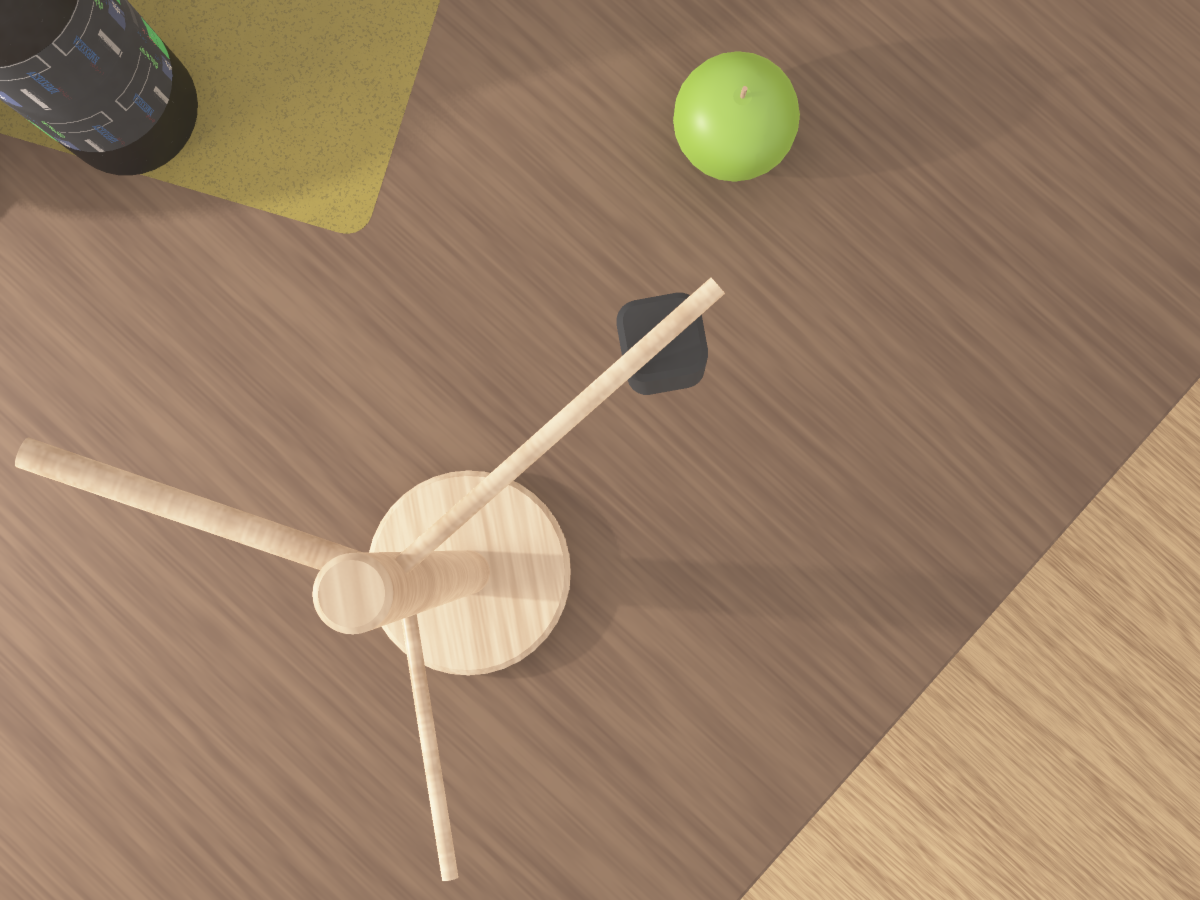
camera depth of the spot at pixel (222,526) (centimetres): 42
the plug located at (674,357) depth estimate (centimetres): 36
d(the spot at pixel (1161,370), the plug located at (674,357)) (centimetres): 40
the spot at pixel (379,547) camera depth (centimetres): 64
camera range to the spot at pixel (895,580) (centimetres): 65
